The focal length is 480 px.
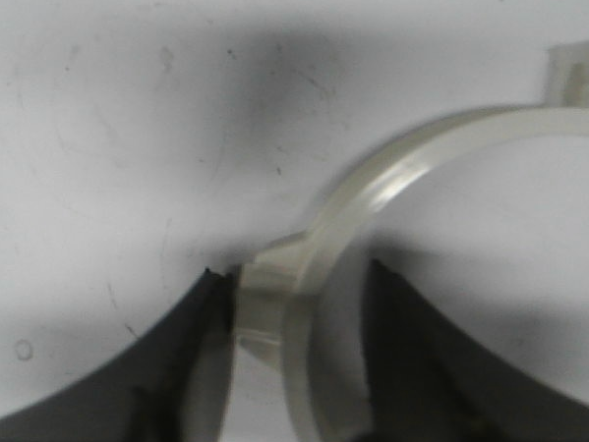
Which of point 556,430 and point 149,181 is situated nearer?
point 556,430

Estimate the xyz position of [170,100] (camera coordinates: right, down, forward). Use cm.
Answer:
(-3.1, -3.0, 12.1)

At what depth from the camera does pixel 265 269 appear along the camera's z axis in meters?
0.121

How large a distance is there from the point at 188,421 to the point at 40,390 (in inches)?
2.99

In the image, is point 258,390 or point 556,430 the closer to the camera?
point 556,430

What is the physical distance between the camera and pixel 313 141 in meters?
0.123

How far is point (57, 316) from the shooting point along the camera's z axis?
0.435 feet

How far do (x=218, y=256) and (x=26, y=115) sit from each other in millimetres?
60

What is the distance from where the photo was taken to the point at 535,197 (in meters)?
0.127

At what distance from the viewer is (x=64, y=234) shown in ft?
0.419

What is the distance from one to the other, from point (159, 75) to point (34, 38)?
31 mm

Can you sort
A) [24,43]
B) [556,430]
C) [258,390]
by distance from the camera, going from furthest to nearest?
[258,390] → [24,43] → [556,430]

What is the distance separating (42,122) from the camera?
0.122m

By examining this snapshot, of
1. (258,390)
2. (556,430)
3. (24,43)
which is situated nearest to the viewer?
(556,430)

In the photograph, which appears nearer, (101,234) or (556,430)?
(556,430)

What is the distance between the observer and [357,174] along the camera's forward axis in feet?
0.401

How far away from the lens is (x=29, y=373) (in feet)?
0.446

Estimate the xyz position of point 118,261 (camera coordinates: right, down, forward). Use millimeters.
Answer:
(-47, 11, 129)

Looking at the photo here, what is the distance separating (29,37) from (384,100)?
0.292 ft

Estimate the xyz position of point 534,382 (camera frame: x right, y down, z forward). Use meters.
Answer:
(0.037, 0.025, 0.075)

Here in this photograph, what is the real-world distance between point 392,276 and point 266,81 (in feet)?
0.189

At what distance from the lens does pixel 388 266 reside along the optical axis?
0.428 feet

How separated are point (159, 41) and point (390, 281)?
0.081m
